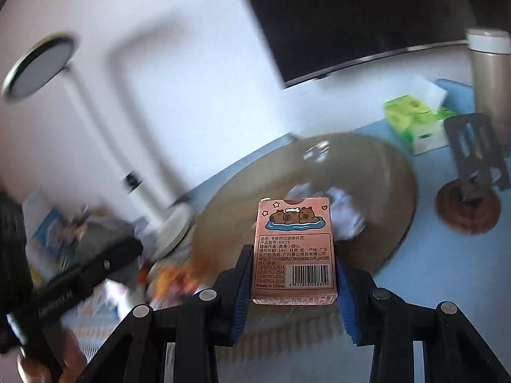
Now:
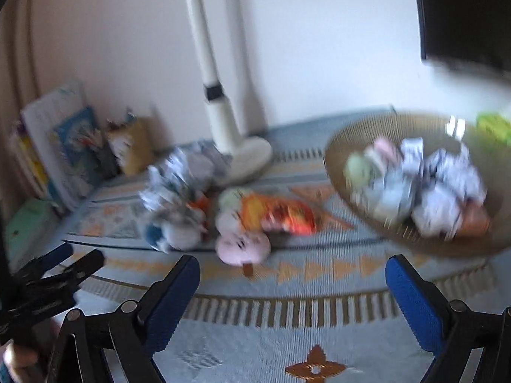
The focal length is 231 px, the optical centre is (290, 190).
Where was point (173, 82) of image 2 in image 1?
[106, 174]
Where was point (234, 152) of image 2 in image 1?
[161, 226]
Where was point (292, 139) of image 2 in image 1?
[208, 196]
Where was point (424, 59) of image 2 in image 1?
[288, 86]
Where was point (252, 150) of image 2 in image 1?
[173, 220]
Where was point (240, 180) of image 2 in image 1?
[165, 251]
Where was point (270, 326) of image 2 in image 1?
hidden
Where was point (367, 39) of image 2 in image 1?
[240, 82]
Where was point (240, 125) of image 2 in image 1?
[167, 197]
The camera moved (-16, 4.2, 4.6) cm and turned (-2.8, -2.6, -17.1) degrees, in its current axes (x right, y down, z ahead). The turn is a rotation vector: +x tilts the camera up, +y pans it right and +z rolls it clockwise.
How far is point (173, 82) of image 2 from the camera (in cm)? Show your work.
In image 1: (106, 174)
Lens distortion: too large to triangulate
Depth by eye ~ 42.4 cm
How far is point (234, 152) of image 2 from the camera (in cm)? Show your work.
In image 1: (161, 226)
Lens distortion: too large to triangulate
Depth by eye ~ 41.4 cm
